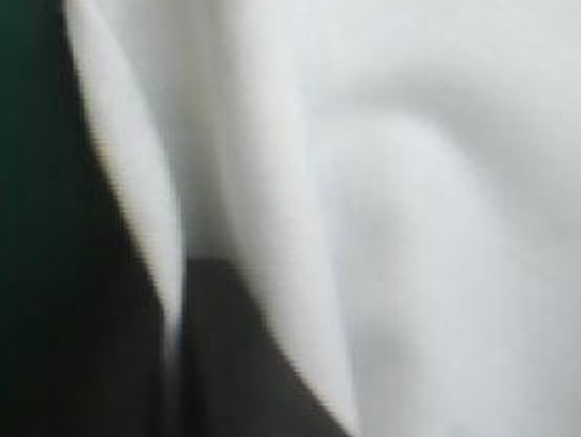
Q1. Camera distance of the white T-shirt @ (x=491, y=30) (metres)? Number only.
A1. 0.136

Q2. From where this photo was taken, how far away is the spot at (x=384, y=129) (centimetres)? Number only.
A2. 13.5

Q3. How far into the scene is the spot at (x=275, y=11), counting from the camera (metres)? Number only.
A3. 0.125

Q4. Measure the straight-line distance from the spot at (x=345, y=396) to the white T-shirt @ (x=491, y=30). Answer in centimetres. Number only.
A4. 5.0

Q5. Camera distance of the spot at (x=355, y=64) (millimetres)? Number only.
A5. 131

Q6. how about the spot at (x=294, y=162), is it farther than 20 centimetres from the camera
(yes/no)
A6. No

